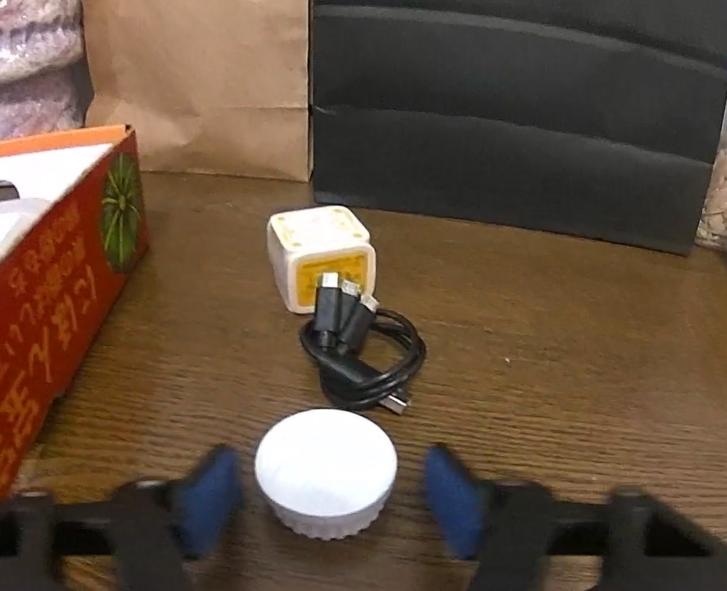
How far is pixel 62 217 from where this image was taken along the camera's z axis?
180mm

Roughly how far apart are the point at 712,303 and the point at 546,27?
0.603 ft

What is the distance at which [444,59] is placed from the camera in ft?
0.950

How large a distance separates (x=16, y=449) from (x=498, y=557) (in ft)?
0.505

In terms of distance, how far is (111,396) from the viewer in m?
0.192

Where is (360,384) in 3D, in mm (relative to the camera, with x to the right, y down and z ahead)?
(-1, 31, 187)

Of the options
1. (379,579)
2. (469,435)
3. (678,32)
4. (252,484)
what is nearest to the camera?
(379,579)

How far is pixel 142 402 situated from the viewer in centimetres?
19.2

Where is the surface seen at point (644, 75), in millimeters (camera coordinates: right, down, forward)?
(166, -132, 268)

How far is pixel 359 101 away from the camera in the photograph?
312 millimetres

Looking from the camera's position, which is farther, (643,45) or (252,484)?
(643,45)

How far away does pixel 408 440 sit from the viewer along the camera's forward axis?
0.183m

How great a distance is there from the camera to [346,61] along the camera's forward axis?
30.1 centimetres

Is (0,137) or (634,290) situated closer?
(634,290)

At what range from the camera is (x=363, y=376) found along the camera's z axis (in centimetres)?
18.9

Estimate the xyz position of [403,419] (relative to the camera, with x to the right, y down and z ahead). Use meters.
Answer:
(0.015, 0.045, 0.191)

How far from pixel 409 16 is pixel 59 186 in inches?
8.74

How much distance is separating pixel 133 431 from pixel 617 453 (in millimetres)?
179

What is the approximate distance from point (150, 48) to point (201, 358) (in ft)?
0.911

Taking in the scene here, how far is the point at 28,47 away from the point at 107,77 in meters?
0.076

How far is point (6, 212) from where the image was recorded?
177 mm

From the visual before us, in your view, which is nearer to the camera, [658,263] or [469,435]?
[469,435]

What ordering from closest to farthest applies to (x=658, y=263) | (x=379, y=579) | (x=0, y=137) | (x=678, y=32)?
(x=379, y=579), (x=678, y=32), (x=658, y=263), (x=0, y=137)
